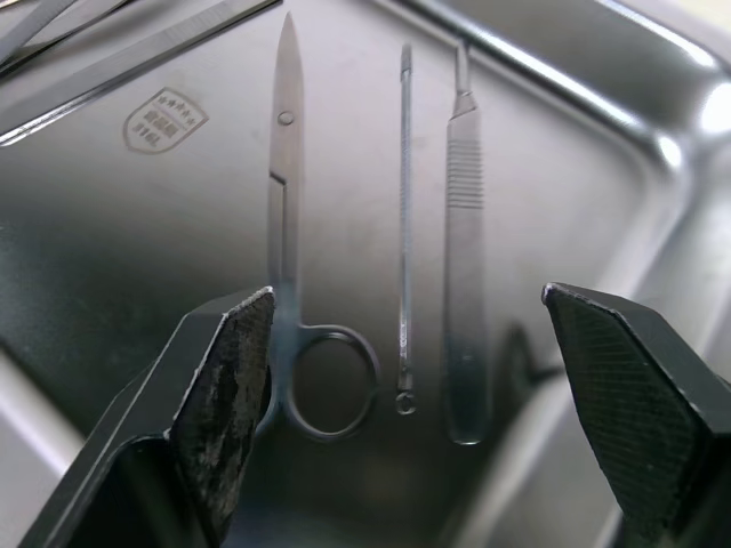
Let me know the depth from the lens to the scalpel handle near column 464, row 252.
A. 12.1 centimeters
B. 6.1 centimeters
A
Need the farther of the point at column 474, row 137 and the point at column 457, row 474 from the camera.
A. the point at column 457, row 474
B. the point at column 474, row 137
B
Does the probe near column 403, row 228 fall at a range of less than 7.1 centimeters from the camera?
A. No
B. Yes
A
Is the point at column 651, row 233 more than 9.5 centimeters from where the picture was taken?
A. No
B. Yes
B
